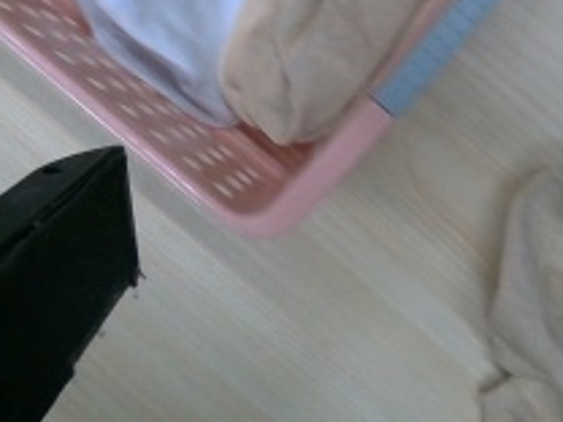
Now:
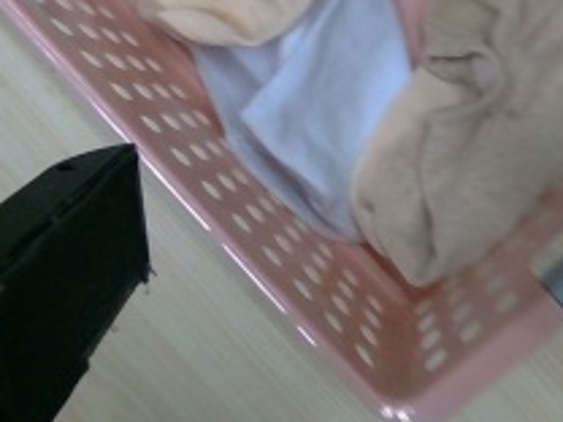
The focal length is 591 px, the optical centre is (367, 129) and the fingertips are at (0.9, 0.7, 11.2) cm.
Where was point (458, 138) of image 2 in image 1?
[305, 6]
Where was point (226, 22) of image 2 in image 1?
out of view
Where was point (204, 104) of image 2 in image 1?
[72, 11]
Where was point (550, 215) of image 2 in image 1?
[393, 61]
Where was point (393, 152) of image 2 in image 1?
[252, 33]
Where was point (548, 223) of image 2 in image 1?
[388, 66]
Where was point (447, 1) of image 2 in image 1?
out of view
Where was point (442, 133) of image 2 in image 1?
[290, 4]
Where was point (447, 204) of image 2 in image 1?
[299, 64]
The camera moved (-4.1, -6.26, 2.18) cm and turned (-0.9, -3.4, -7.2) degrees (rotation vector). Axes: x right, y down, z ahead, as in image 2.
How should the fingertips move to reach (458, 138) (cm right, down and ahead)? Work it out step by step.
In image 1: (305, 6)
Lens distortion: small
Without the rotation = (305, 6) rotated by (0.9, 3.4, 7.2) degrees = (356, -8)
Parallax in y = -8 - 138 = -146 px
Pixels from centre = -8 - 129 = -137 px
Depth = (focal length * move down - pixels from centre * move ahead) / parallax = (591 * (-6.26) - (-137) * 2.18) / (-146) = (-3699.66 - (-298.66)) / (-146) = -3401 / (-146) = 23.3 cm
Right of the camera = (x - centre x) * depth / focal length = (458 - 367) * 23.3 / 591 = 3.6 cm
Down from the camera = (y - centre y) * depth / focal length = (138 - 129) * 23.3 / 591 = 0.4 cm
Offset = (right, down, depth) - fingertips = (3.6, 0.4, 23.3) - (0.9, 0.7, 11.2) = (2.7, -0.3, 12.1) cm
Would the fingertips close on that exact spot? no
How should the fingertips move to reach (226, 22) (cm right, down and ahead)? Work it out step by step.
In image 1: out of view, so can't triangulate
Depth by eye ~ 23.7 cm
Right of the camera = (x - centre x) * depth / focal length = (226 - 367) * 23.7 / 591 = -5.7 cm
Down from the camera = (y - centre y) * depth / focal length = (22 - 129) * 23.7 / 591 = -4.3 cm
Offset = (right, down, depth) - fingertips = (-5.7, -4.3, 23.7) - (0.9, 0.7, 11.2) = (-6.6, -5.0, 12.5) cm
Would the fingertips close on that exact spot? no
